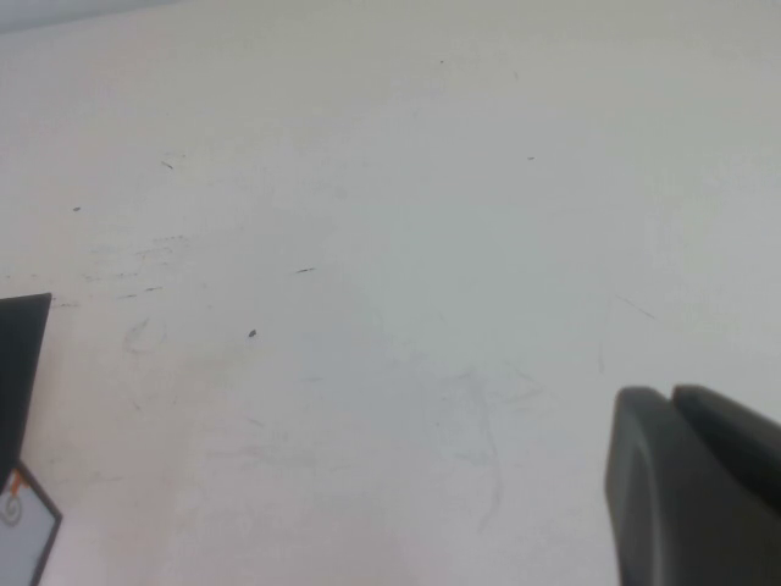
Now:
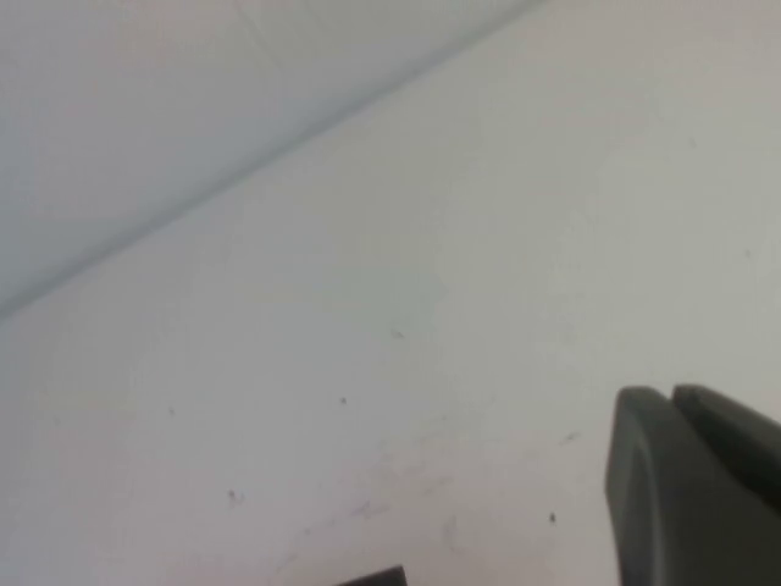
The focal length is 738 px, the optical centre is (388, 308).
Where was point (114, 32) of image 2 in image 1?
out of view
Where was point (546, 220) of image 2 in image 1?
[358, 107]
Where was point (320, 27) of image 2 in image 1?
out of view
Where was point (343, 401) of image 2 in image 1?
[78, 202]
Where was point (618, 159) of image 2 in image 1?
[443, 79]
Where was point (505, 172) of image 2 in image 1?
[338, 69]
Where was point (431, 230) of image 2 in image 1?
[245, 94]
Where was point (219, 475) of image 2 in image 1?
out of view
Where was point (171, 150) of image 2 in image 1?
out of view
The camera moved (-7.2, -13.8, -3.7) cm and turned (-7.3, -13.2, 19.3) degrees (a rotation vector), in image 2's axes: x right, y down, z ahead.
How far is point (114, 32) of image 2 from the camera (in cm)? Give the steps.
Match in image 1: out of view, so can't triangulate
Estimated depth ~ 59.9 cm
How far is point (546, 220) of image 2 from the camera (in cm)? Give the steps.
Match in image 1: (358, 107)
Lens distortion: small
With the camera's turn undone = (358, 107) rotated by (7.3, 13.2, -19.3) degrees = (444, -5)
Disparity in y = -5 - 220 = -225 px
Pixels from centre = -5 - 308 = -313 px
Depth = (focal length * move down - pixels from centre * move ahead) / disparity = (738 * (-13.8) - (-313) * (-3.7)) / (-225) = (-10184.4 - 1158.1) / (-225) = -11342.5 / (-225) = 50.4 cm
